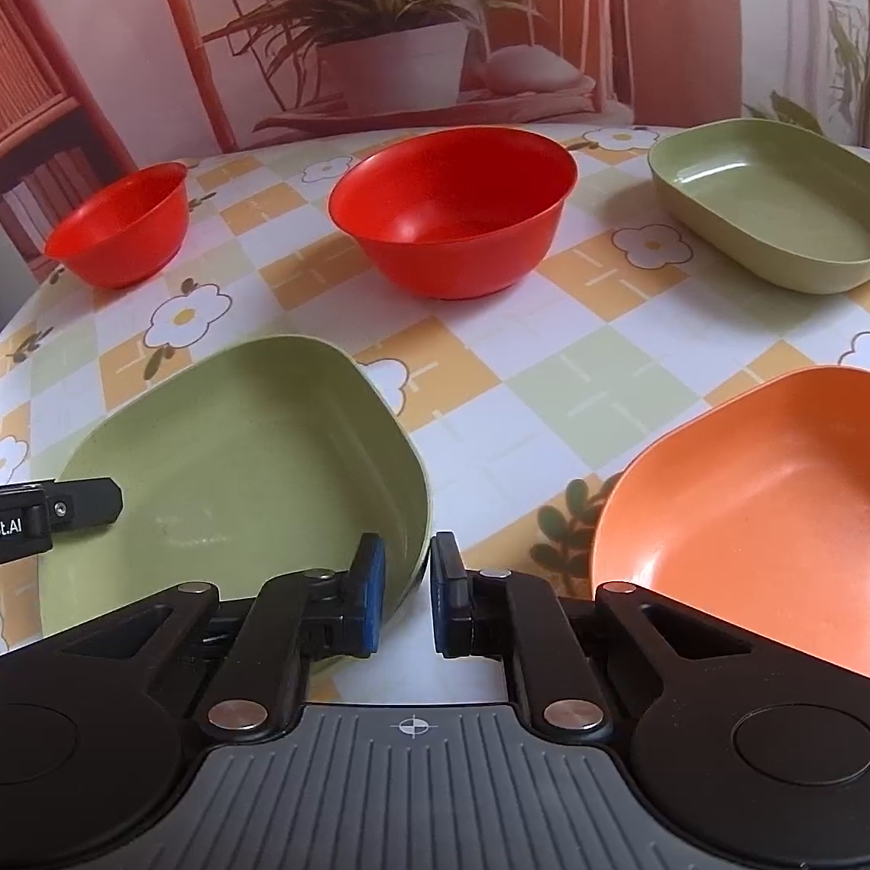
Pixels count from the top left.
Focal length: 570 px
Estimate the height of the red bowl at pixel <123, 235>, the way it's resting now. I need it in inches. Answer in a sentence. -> It's 2.0 inches tall.
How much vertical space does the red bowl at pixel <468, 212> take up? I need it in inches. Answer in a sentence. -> It stands 2.0 inches high.
